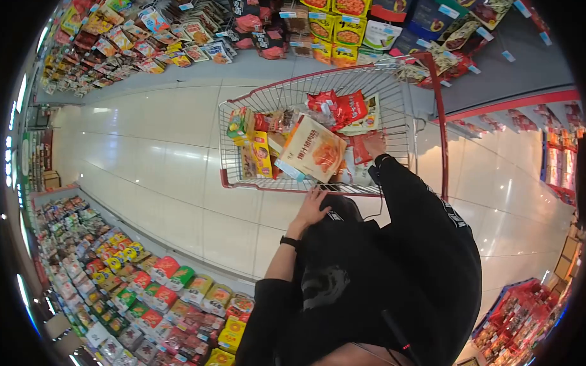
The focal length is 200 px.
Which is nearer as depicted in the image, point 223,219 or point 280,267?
point 280,267

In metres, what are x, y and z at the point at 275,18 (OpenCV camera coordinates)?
(-0.107, -0.962, 0.830)

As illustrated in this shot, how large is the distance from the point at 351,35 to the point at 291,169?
843mm

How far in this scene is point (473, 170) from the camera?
3.873 feet

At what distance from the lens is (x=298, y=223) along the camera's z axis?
23.02 inches

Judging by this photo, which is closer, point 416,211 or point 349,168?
point 416,211

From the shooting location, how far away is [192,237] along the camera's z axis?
6.374ft

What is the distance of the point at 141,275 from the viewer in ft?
4.970

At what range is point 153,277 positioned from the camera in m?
1.529

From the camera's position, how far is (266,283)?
17.12 inches

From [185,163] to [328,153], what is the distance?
5.378ft

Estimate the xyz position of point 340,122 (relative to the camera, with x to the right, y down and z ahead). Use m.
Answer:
(0.225, -0.289, 0.882)

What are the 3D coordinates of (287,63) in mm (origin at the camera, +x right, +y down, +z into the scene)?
(-44, -942, 1329)

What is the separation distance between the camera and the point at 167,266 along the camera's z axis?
5.521 feet

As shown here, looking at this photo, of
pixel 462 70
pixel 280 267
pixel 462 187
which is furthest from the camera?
pixel 462 187

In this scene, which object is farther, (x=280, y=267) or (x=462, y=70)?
(x=462, y=70)

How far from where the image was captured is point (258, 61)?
1.374 meters

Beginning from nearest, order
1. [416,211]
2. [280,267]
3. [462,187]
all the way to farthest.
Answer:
[416,211] < [280,267] < [462,187]

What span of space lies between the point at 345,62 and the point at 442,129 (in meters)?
0.951

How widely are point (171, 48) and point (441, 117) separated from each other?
2056 mm

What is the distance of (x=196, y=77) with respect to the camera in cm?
157.2

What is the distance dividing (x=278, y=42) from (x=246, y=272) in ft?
6.832

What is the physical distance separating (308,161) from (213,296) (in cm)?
166.8
